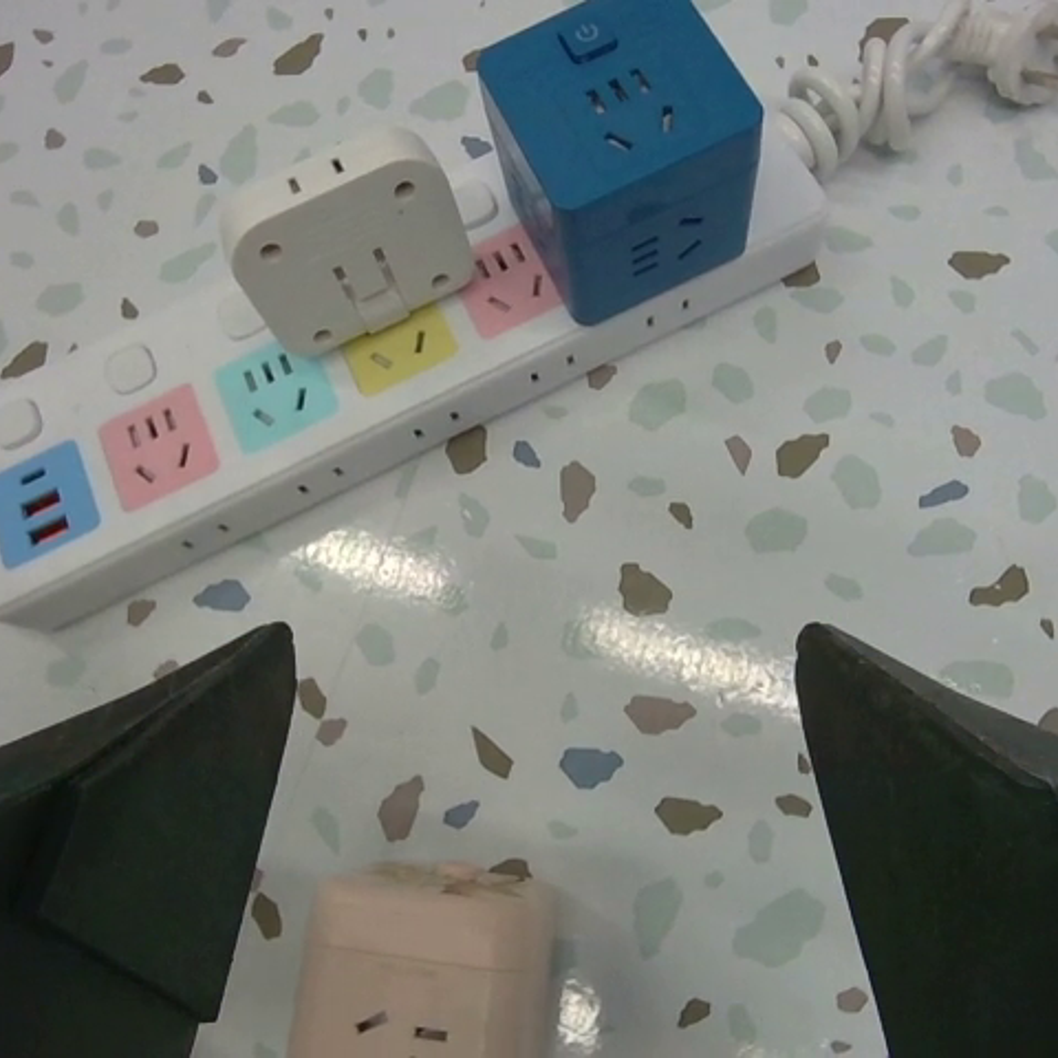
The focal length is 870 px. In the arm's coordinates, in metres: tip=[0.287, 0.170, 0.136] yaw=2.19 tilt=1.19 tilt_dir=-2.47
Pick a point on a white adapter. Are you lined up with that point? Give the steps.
White adapter: pixel (344, 241)
Where the gripper would land if lowered straight down: (600, 724)
Error right in the picture ≈ -0.062 m
Error up in the picture ≈ 0.124 m
Picture right, in the arm's axes = (cos(yaw), sin(yaw)) = (cos(2.19), sin(2.19)) = (-0.580, 0.814)
Picture up, in the arm's axes = (-sin(yaw), cos(yaw)) = (-0.814, -0.580)
Move = error right × picture right + error up × picture up = -0.062 × (-0.580, 0.814) + 0.124 × (-0.814, -0.580) = (-0.065, -0.122) m
New position = tip + move = (0.287, 0.170) + (-0.065, -0.122) = (0.222, 0.048) m
Length of the move = √((-0.065)² + (-0.122)²) = 0.138 m
Lined up (within 0.02 m)? 0.138 ≥ 0.02, so no
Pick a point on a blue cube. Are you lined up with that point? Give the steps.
Blue cube: pixel (624, 115)
Where the gripper would land if lowered straight down: (600, 724)
Error right in the picture ≈ 0.016 m
Error up in the picture ≈ 0.142 m
Picture right, in the arm's axes = (cos(yaw), sin(yaw)) = (cos(2.19), sin(2.19)) = (-0.580, 0.814)
Picture up, in the arm's axes = (-sin(yaw), cos(yaw)) = (-0.814, -0.580)
Move = error right × picture right + error up × picture up = 0.016 × (-0.580, 0.814) + 0.142 × (-0.814, -0.580) = (-0.125, -0.069) m
New position = tip + move = (0.287, 0.170) + (-0.125, -0.069) = (0.162, 0.101) m
Length of the move = √((-0.125)² + (-0.069)²) = 0.143 m
Lined up (within 0.02 m)? 0.143 ≥ 0.02, so no
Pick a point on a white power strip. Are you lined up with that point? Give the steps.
White power strip: pixel (120, 463)
Where the gripper would land if lowered straight down: (600, 724)
Error right in the picture ≈ -0.149 m
Error up in the picture ≈ 0.079 m
Picture right, in the arm's axes = (cos(yaw), sin(yaw)) = (cos(2.19), sin(2.19)) = (-0.580, 0.814)
Picture up, in the arm's axes = (-sin(yaw), cos(yaw)) = (-0.814, -0.580)
Move = error right × picture right + error up × picture up = -0.149 × (-0.580, 0.814) + 0.079 × (-0.814, -0.580) = (0.022, -0.167) m
New position = tip + move = (0.287, 0.170) + (0.022, -0.167) = (0.309, 0.003) m
Length of the move = √(0.022² + (-0.167)²) = 0.168 m
Lined up (within 0.02 m)? 0.168 ≥ 0.02, so no
